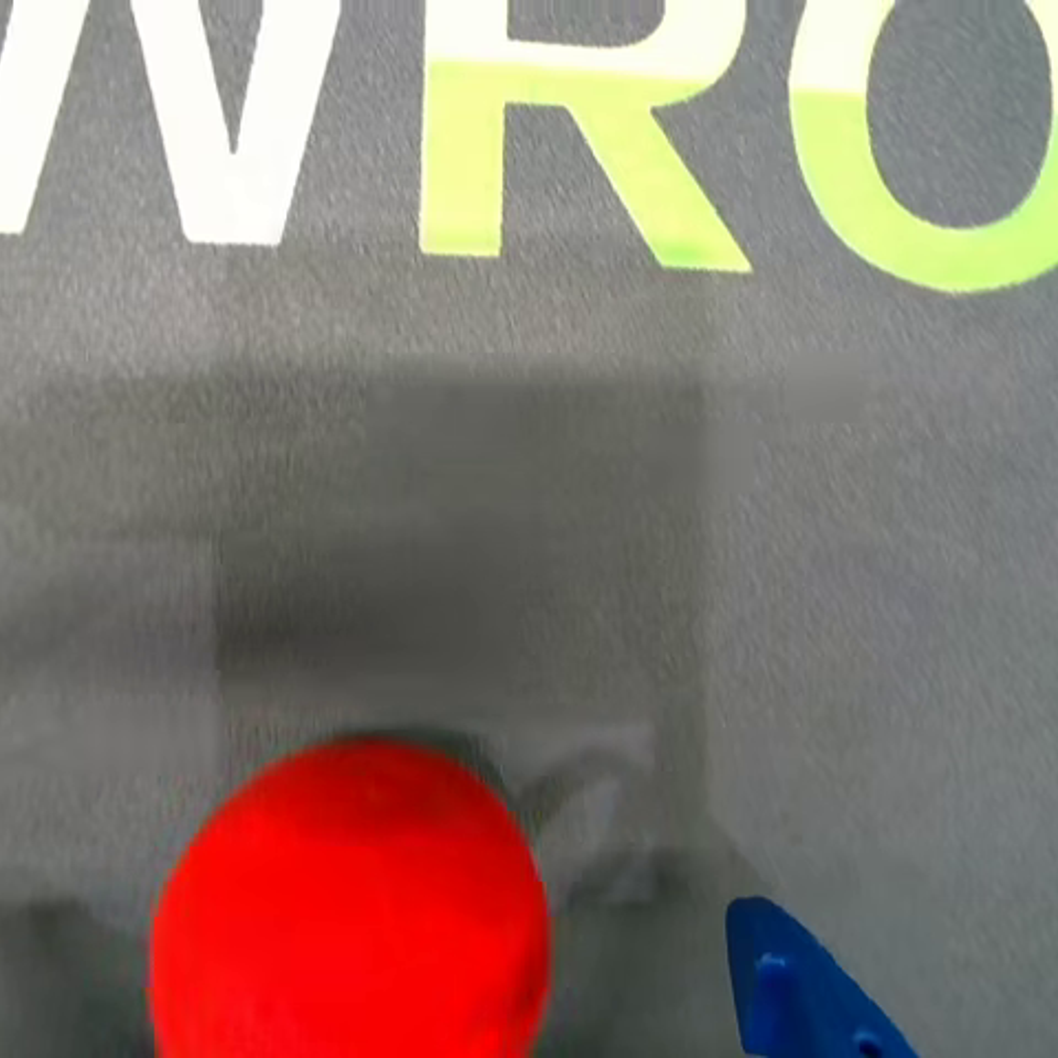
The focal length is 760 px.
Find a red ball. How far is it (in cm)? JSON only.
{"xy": [353, 913], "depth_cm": 6.0}
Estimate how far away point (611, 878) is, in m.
0.09
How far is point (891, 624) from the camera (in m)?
0.09
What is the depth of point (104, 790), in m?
0.08
